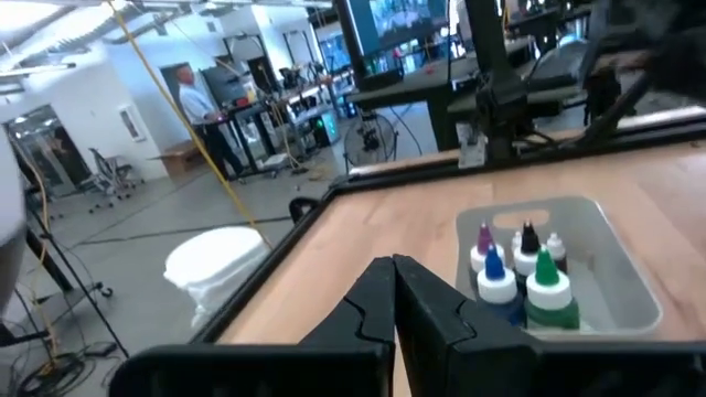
Operator: Find the depth of the surface at (x=212, y=32).
a: 2.83 m
b: 1.57 m
c: 0.87 m
d: 5.11 m
Robot: d
Operator: closer to camera: the surface at (x=172, y=292) or the surface at (x=124, y=127)?
a: the surface at (x=124, y=127)
b: the surface at (x=172, y=292)
Robot: b
Operator: Now find how far the surface at (x=172, y=292) is from the surface at (x=266, y=118).
a: 5.56 m
b: 2.85 m
c: 1.47 m
Robot: b
Operator: Work out how far the surface at (x=266, y=118) is from the camera's viewpoint.
a: 4.70 m
b: 7.48 m
Robot: a
Operator: What's the camera depth reading for the surface at (x=541, y=147)?
a: 1.35 m
b: 0.95 m
c: 0.67 m
Robot: c
Operator: Depth to the surface at (x=408, y=227), please.
a: 0.15 m
b: 0.58 m
c: 0.29 m
d: 0.07 m
Robot: b
Operator: Give me the depth of the surface at (x=592, y=100).
a: 0.35 m
b: 0.24 m
c: 0.71 m
d: 0.49 m
Robot: c
